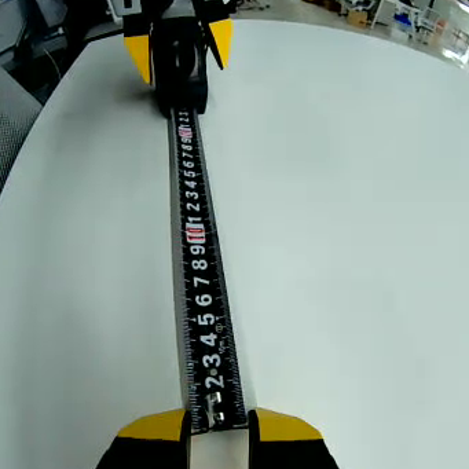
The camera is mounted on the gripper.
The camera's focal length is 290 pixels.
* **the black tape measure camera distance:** 118 millimeters
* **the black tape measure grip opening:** 23 millimeters
